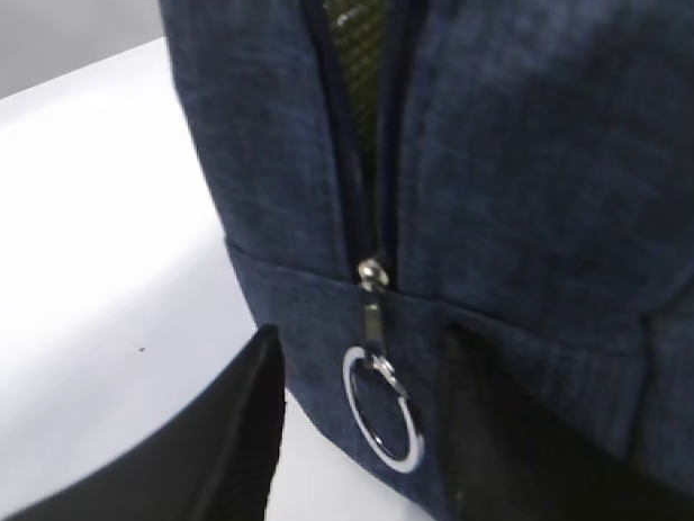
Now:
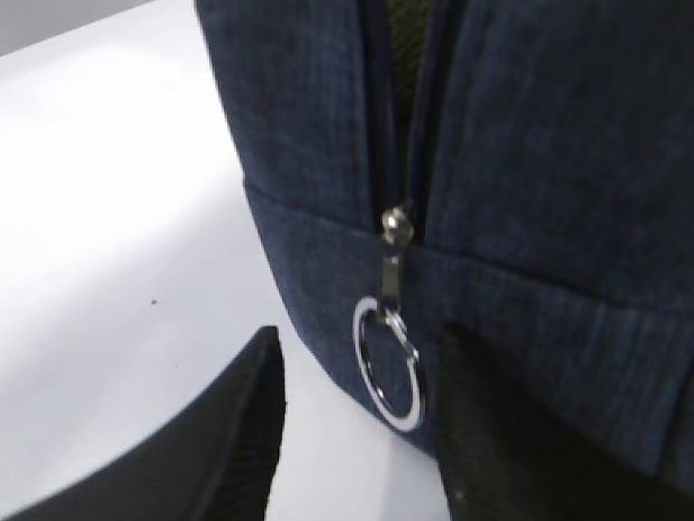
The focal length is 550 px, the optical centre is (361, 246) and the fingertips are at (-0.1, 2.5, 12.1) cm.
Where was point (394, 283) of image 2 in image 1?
[376, 328]
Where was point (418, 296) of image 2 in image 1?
[399, 339]
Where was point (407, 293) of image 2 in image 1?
[389, 336]
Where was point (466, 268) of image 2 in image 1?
[437, 310]
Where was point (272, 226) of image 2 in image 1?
[255, 281]
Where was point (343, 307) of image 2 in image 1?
[325, 353]
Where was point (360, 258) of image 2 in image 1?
[341, 306]
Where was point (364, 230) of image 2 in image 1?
[343, 280]
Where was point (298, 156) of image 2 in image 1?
[277, 217]
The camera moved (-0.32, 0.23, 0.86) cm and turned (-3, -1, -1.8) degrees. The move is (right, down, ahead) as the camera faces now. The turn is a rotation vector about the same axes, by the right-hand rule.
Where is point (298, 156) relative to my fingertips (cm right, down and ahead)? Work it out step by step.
Same point in image 1: (277, 217)
Lens distortion: small, but there's too little parallax to triangulate reliably
Depth ~ 11.0 cm
Right of the camera = (x - centre x) * depth / focal length = (298 - 361) * 11.0 / 550 = -1.3 cm
Down from the camera = (y - centre y) * depth / focal length = (156 - 246) * 11.0 / 550 = -1.8 cm
Offset = (right, down, depth) - fingertips = (-1.3, -1.8, 11.0) - (-0.1, 2.5, 12.1) = (-1.2, -4.3, -1.1) cm
Between the fingers? no
